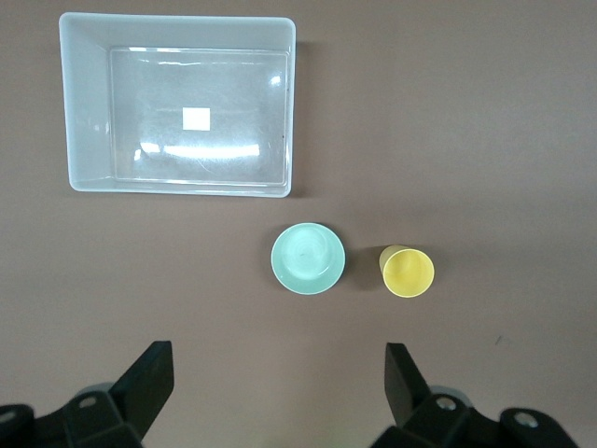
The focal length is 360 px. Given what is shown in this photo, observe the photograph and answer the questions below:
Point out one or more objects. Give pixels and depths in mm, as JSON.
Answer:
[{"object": "empty box", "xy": [86, 111], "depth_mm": 541}, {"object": "bowl", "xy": [309, 259], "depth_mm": 628}, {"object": "cup", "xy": [408, 270], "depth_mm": 606}]

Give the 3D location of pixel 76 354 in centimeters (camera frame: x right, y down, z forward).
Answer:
(-41.5, 23.3, 66.3)

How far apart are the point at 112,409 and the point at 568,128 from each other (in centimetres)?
72.6

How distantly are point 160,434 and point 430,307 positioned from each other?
0.56m

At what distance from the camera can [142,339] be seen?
65.7cm

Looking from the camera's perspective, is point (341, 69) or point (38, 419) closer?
point (38, 419)

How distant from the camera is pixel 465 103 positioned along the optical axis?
0.59m

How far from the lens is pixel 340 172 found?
0.61 m

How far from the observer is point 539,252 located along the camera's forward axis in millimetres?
622

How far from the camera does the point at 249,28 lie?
50.3 centimetres

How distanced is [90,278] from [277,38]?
0.51m

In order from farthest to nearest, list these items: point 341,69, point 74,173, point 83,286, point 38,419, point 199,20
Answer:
1. point 83,286
2. point 341,69
3. point 74,173
4. point 199,20
5. point 38,419

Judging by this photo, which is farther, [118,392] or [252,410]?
[252,410]

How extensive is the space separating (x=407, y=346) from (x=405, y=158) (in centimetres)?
33.6

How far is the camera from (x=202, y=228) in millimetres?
623

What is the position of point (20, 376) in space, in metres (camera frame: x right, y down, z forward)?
(-0.526, 0.278, 0.671)

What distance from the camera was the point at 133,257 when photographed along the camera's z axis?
63.2 cm

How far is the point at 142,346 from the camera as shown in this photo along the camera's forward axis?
0.66 meters
